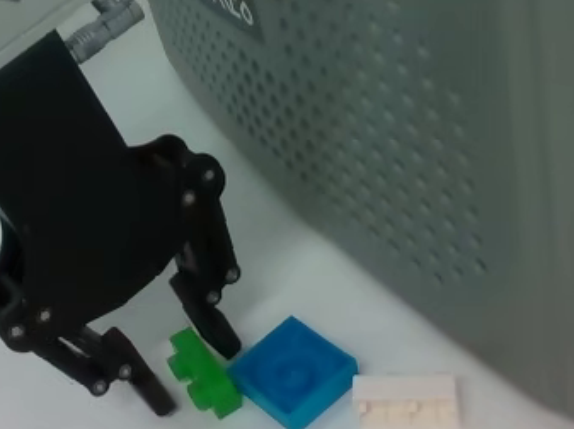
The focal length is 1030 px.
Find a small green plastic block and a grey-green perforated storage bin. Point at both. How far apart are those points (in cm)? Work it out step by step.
Small green plastic block: pixel (205, 370), depth ≈ 35.4 cm
Grey-green perforated storage bin: pixel (435, 45), depth ≈ 25.7 cm
Gap across the image ≈ 11.6 cm
Depth gap = 35.4 − 25.7 = 9.7 cm
Distance = √(gap across the image² + depth gap²) = √(11.6² + 9.7²) = 15.1 cm
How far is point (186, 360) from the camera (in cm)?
36.1
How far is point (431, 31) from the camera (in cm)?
25.6
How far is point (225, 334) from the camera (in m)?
0.355
